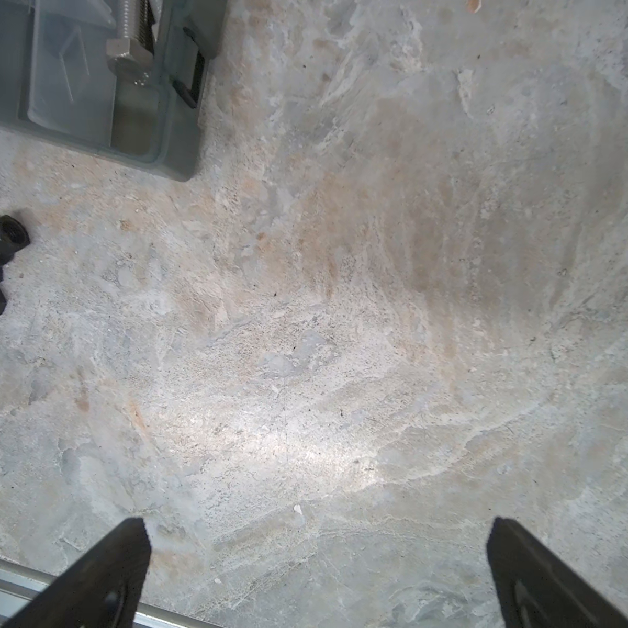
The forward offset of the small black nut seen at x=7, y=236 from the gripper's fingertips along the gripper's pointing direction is 0.178 metres.
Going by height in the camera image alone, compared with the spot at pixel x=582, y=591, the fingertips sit higher.
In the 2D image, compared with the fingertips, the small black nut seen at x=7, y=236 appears higher.
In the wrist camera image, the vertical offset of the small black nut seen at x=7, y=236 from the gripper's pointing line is 0.039 metres up.
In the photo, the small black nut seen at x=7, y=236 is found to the left of the gripper.
